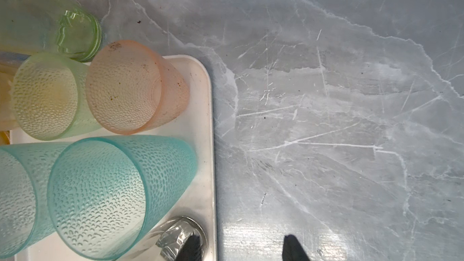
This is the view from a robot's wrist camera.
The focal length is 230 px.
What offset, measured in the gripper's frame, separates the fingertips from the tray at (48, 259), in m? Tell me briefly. 0.256 m left, 0.202 m down and 0.128 m forward, gripper frame.
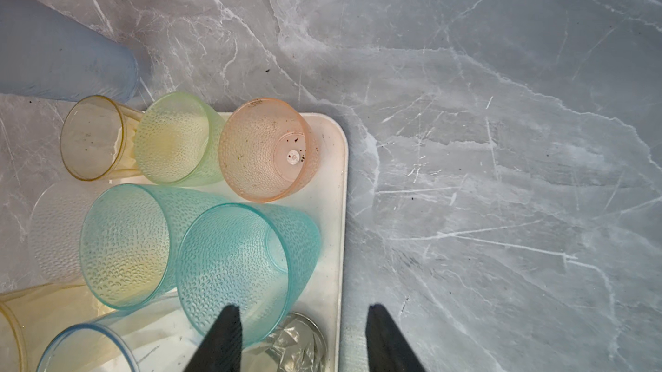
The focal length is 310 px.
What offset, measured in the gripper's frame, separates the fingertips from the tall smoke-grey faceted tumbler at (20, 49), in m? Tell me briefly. 0.232 m left, 0.036 m up and 0.201 m forward, gripper frame.
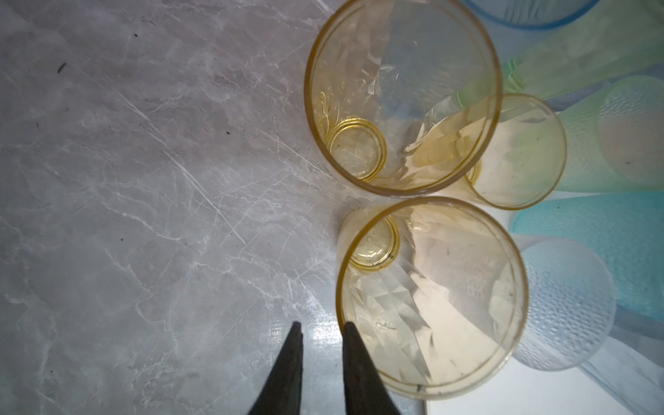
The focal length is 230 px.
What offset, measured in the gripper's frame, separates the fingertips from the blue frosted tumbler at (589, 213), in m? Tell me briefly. 0.191 m right, 0.007 m up and 0.081 m forward, gripper frame.
